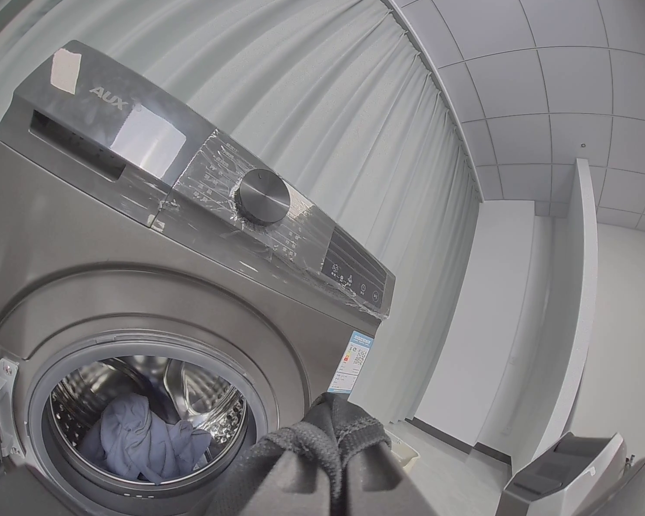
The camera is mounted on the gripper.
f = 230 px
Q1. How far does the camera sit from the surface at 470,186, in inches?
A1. around 93.7 in

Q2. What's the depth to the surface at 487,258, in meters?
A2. around 2.275 m

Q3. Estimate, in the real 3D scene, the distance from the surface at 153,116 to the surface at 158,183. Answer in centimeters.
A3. around 6.9 cm

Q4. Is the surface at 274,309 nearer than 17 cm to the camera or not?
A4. nope

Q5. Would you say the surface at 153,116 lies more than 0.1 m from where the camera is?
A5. yep

